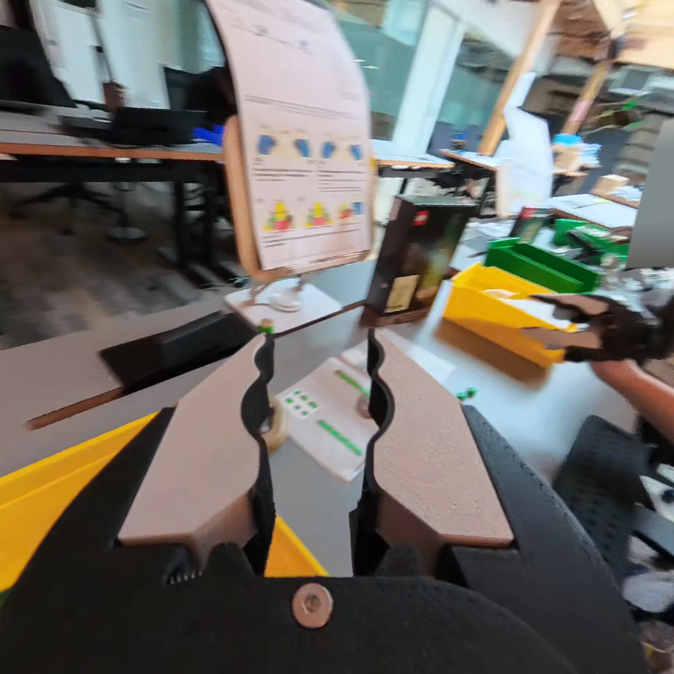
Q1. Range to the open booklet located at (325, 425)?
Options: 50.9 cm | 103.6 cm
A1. 50.9 cm

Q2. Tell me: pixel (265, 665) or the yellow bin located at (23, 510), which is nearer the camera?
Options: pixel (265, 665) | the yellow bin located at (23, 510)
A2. pixel (265, 665)

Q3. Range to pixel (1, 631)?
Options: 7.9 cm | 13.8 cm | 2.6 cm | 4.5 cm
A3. 4.5 cm

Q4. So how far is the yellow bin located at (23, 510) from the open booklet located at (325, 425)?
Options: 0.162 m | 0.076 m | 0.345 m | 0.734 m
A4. 0.345 m

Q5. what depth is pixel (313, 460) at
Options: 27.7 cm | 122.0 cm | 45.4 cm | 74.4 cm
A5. 45.4 cm

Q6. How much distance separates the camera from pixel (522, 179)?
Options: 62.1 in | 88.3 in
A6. 62.1 in

